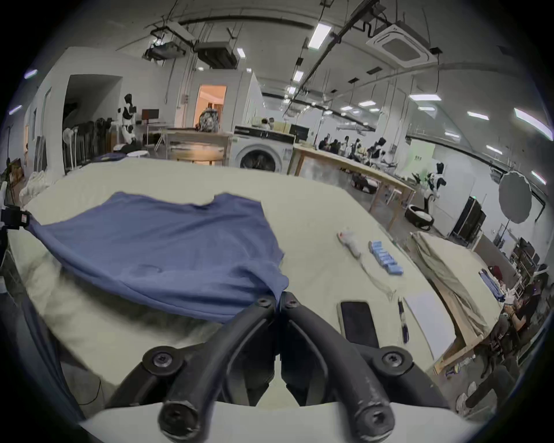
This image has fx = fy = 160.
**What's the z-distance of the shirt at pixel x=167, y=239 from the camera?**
354 mm.

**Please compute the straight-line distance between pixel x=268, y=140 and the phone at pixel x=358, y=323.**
1486 mm.

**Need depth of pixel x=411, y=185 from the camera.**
3382 mm.

